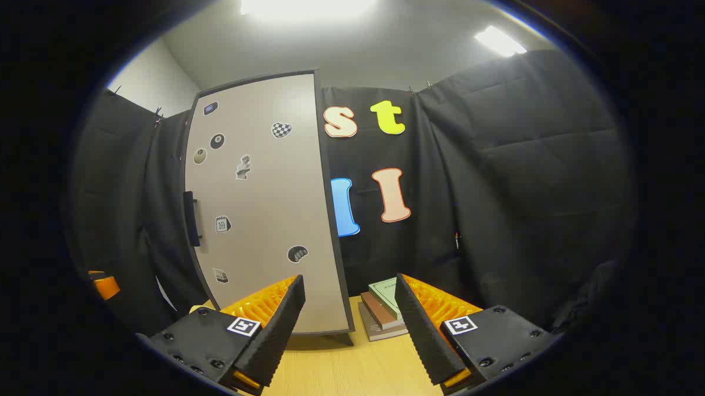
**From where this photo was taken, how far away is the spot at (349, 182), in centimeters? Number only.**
107.5

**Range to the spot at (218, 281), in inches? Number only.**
13.3

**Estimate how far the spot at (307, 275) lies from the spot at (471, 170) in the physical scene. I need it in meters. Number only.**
0.799

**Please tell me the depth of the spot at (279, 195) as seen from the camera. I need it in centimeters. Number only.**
37.4

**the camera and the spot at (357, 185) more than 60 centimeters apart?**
Yes

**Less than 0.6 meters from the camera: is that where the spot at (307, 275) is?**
Yes

